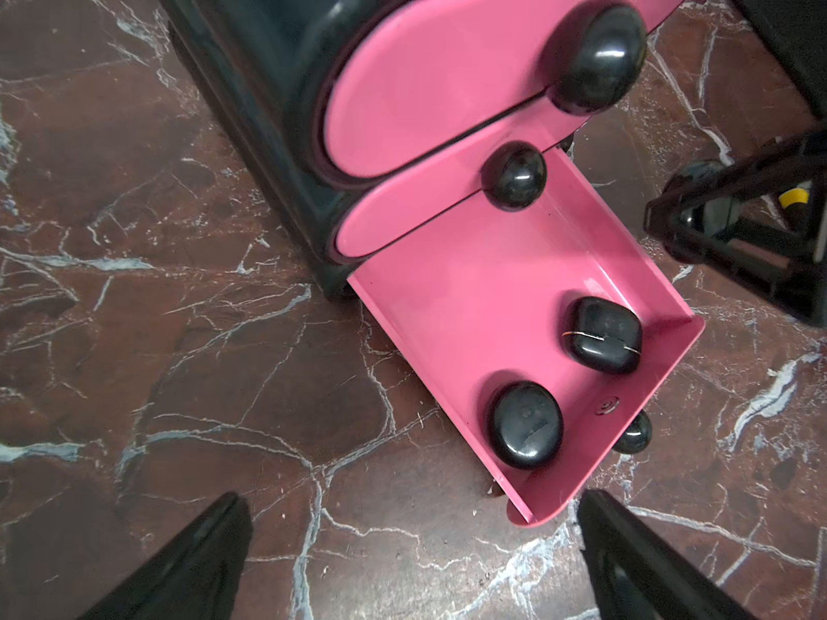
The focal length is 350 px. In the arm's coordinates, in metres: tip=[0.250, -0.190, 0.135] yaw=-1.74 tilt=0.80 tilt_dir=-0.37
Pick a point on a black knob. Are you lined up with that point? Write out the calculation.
Black knob: pixel (515, 173)
Spot straight below the gripper: (372, 462)
Error right in the image ≈ 0.050 m
Error up in the image ≈ 0.121 m
Image right, in the arm's axes = (cos(yaw), sin(yaw)) = (cos(-1.74), sin(-1.74)) = (-0.168, -0.986)
Image up, in the arm's axes = (-sin(yaw), cos(yaw)) = (0.986, -0.168)
Move = error right · image right + error up · image up = 0.050 · (-0.168, -0.986) + 0.121 · (0.986, -0.168) = (0.111, -0.070) m
Goal = tip + move = (0.250, -0.190) + (0.111, -0.070) = (0.361, -0.260) m
Length of the move = √(0.111² + (-0.070)²) = 0.131 m
Lined up (within 0.02 m)? 0.131 ≥ 0.02, so no
